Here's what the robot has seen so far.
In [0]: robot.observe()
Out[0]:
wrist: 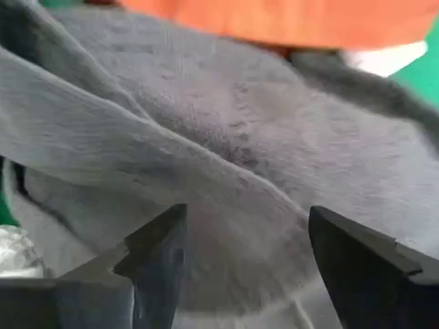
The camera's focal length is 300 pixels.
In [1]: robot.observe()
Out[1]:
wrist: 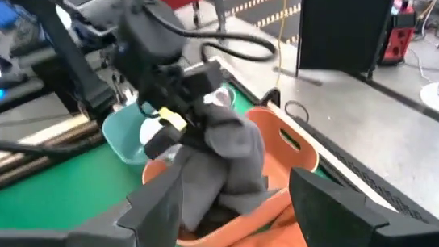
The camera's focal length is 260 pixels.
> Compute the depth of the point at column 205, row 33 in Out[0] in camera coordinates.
14.0 cm
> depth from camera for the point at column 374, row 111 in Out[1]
182.9 cm
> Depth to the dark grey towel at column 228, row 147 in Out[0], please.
11.5 cm
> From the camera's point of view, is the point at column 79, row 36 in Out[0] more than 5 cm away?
yes
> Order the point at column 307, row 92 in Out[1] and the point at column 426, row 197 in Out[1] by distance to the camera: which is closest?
the point at column 426, row 197 in Out[1]
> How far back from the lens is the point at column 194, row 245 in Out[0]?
12.6 cm
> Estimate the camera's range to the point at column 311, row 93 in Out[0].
13.9 cm
